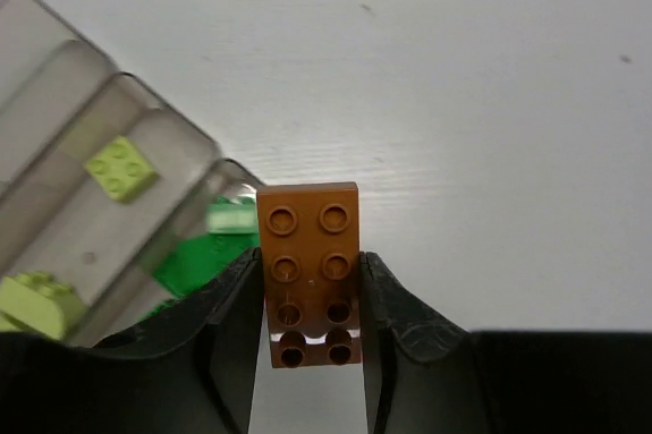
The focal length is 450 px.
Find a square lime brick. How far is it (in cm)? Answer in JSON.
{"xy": [118, 168], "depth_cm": 29.1}
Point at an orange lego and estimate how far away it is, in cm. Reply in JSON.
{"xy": [307, 221], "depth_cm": 13.8}
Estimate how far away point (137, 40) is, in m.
0.321
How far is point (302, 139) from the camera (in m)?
0.323
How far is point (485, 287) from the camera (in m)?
0.322
